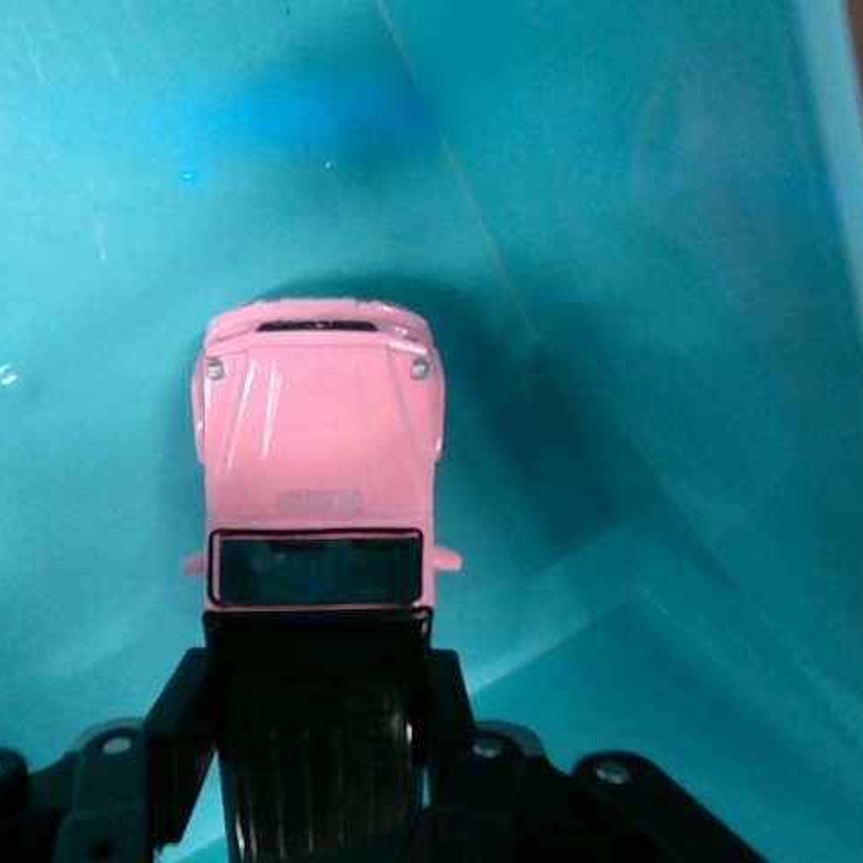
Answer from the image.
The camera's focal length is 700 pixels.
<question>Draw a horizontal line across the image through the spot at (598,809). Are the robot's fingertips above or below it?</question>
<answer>above</answer>
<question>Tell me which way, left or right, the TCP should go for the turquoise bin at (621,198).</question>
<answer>right</answer>
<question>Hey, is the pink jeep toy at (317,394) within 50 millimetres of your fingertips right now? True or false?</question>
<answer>false</answer>
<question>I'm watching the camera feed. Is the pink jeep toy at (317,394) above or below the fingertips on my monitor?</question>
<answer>above</answer>
